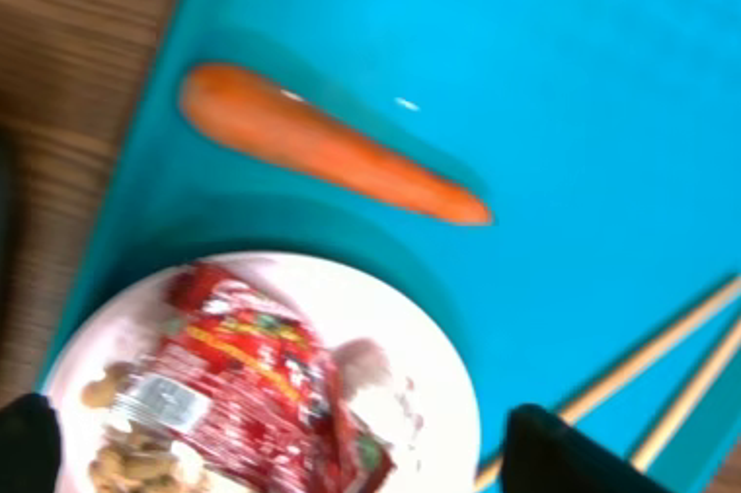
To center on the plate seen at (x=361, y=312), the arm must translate right.
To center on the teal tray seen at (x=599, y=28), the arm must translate right.
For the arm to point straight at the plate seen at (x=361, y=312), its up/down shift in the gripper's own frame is 81 millimetres down.
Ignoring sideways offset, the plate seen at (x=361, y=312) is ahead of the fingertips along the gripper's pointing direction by 141 millimetres.
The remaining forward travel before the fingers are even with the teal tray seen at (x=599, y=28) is 182 millimetres.
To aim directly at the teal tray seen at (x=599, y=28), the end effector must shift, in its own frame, up.
